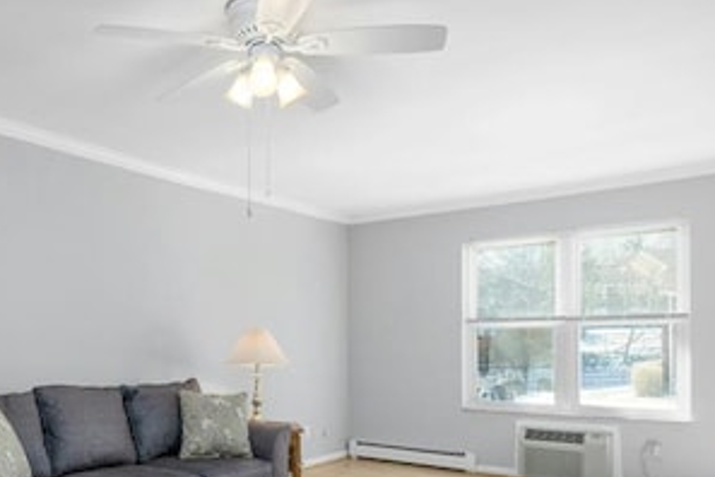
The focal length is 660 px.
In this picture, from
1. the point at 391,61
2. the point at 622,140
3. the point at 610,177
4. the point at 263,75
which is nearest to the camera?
the point at 263,75

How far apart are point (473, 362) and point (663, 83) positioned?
314cm

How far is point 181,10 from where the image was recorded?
2604 millimetres

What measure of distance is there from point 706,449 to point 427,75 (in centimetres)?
380

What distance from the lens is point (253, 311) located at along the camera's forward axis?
5611 millimetres

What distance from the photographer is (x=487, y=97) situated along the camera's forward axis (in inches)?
153

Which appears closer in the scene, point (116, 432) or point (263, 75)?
point (263, 75)

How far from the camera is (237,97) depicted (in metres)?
2.75

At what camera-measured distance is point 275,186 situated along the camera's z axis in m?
5.64

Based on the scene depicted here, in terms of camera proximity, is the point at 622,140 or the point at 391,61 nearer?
the point at 391,61

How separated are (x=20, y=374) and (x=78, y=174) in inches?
53.5

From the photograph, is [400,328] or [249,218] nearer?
[249,218]

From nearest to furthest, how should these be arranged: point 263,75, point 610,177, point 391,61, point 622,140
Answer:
point 263,75 → point 391,61 → point 622,140 → point 610,177

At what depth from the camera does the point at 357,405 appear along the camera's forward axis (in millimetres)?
6783

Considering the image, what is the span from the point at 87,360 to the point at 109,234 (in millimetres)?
873

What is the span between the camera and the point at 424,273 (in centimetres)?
665

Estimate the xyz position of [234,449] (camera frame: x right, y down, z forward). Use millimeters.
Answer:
(-770, 1324, 3931)

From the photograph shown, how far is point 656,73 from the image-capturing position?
12.4 feet

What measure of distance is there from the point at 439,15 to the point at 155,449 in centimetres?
278

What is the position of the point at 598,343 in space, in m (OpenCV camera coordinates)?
(1.88, 0.91, 5.94)

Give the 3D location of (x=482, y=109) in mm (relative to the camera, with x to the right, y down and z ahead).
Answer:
(631, -682, 4087)

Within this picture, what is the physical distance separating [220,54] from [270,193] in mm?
2864

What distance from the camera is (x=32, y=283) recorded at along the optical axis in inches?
144
